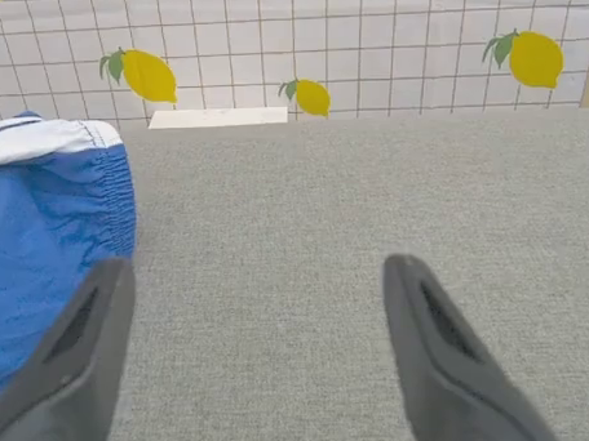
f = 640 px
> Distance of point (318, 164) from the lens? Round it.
43 centimeters
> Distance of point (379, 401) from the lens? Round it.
27 centimeters
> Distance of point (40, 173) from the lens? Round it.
29 centimeters
